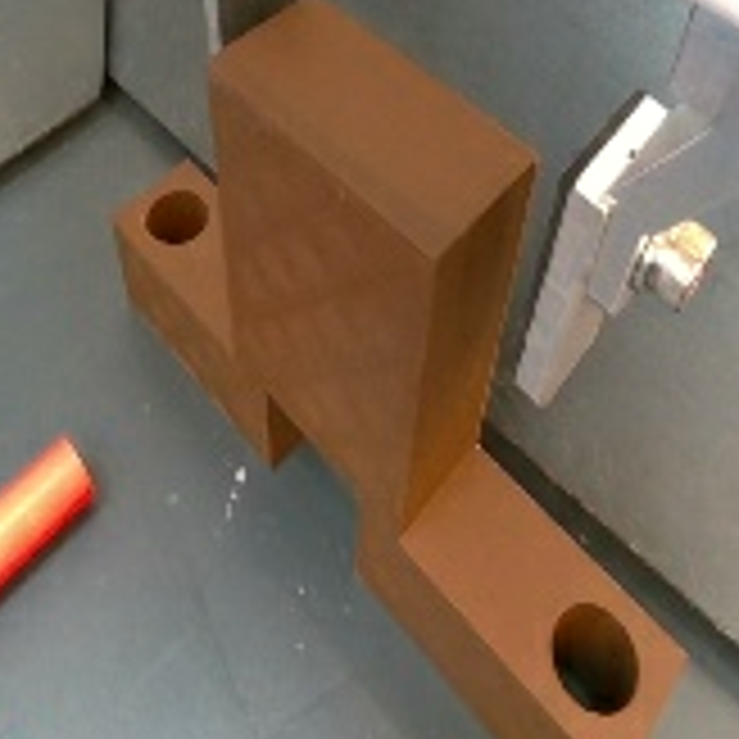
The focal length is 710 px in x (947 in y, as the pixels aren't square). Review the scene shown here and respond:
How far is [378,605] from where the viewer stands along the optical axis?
194 millimetres

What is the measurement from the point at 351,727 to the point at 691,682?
0.089 metres

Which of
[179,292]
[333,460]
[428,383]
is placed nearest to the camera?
[428,383]

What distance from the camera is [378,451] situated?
0.513 ft

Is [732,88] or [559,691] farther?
[559,691]

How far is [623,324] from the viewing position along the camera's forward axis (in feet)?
0.649

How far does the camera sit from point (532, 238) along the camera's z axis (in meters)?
0.209

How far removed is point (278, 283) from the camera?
0.511 feet

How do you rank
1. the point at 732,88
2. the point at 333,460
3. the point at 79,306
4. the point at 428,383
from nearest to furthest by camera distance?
the point at 732,88 → the point at 428,383 → the point at 333,460 → the point at 79,306

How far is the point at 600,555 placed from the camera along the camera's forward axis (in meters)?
0.204

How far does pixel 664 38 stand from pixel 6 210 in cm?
22.6

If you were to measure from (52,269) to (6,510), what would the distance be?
0.085 m

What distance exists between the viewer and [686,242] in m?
0.115

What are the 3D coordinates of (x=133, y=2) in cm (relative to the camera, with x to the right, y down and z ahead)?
(-9.6, -11.2, 28.0)

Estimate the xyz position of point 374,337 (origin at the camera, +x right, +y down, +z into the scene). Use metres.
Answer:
(0.001, -0.005, 0.138)

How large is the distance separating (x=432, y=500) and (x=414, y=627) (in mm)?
28

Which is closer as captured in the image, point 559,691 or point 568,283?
point 568,283

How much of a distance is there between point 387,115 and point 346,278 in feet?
0.079

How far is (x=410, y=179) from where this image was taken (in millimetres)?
124

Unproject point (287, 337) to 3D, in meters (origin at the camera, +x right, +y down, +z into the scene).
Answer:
(-0.019, -0.006, 0.164)

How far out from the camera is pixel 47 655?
181mm

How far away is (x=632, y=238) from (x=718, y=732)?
12.3 cm

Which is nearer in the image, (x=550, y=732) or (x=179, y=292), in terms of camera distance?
(x=550, y=732)
